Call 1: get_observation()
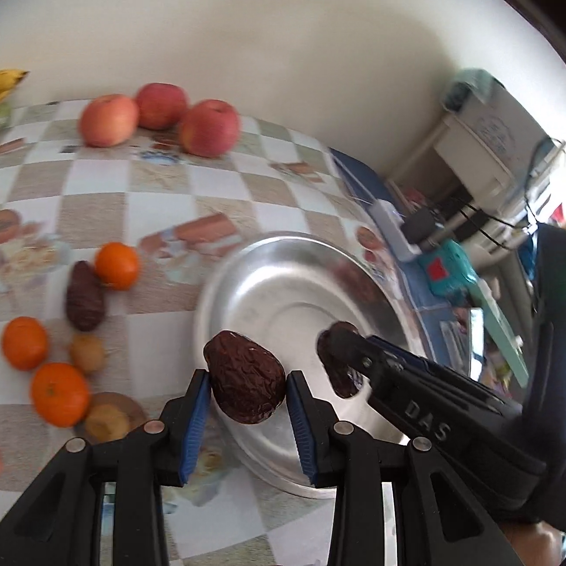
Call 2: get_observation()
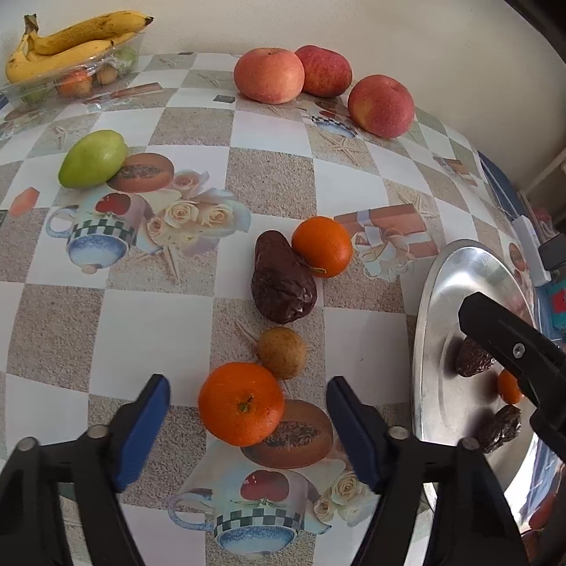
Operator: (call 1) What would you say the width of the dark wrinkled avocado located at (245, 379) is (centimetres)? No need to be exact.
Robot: 4 centimetres
